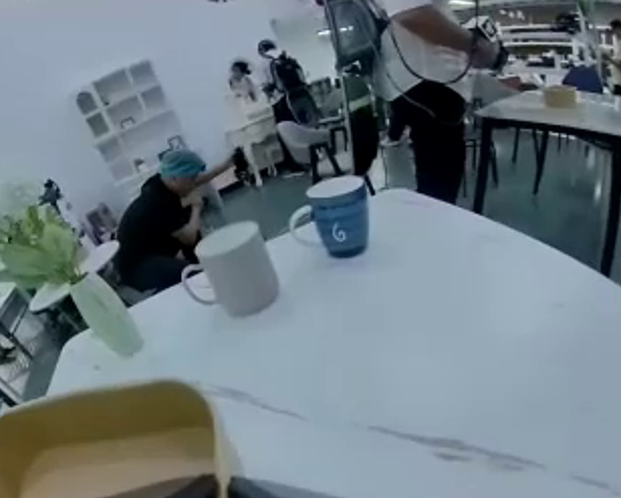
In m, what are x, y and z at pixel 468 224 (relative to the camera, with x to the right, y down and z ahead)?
(0.224, -0.041, 0.439)

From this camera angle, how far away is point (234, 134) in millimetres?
3710

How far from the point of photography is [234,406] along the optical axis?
0.245 meters

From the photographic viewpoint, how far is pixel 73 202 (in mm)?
2734

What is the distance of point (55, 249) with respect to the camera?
26.2cm

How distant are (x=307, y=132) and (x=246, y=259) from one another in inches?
76.69

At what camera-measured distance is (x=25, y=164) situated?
2.387 meters

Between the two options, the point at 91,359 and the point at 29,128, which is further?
the point at 29,128

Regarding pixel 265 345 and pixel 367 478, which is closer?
pixel 367 478

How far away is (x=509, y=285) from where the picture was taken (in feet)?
1.036

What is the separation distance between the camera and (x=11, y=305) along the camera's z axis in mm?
1853

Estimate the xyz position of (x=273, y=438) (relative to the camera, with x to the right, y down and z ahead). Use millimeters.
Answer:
(-24, 150, 210)

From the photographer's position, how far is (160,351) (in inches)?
13.27

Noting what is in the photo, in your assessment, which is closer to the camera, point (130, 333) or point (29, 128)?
point (130, 333)

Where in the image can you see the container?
(75, 448)

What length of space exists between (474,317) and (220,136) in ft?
12.752

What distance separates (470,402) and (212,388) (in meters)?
0.234

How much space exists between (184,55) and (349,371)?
4.062 metres
